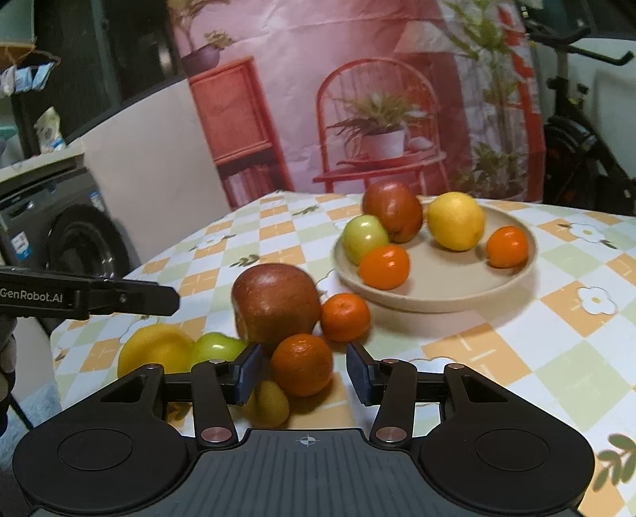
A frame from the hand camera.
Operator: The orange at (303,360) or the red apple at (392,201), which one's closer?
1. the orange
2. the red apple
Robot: 1.
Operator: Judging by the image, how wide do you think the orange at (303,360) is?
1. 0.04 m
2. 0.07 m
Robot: 1.
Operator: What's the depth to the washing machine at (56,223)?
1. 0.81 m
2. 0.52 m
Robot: 1.
